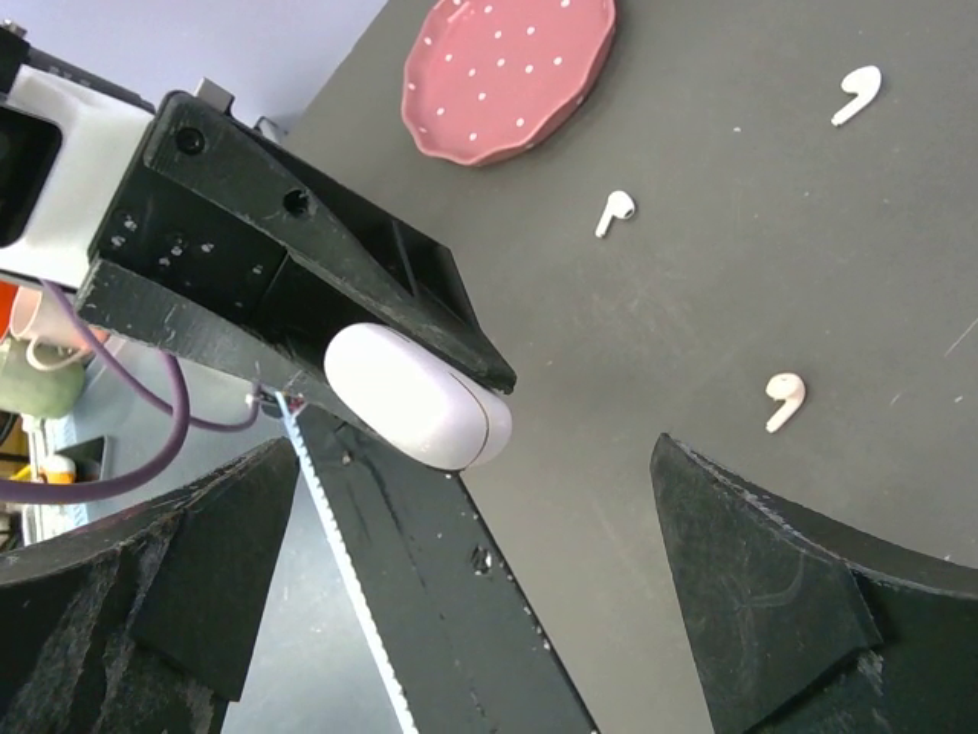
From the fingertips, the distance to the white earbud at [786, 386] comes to 22.6 cm.
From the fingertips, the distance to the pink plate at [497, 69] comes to 42.4 cm.
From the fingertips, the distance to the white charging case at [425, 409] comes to 1.7 cm.
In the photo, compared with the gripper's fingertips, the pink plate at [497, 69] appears higher.
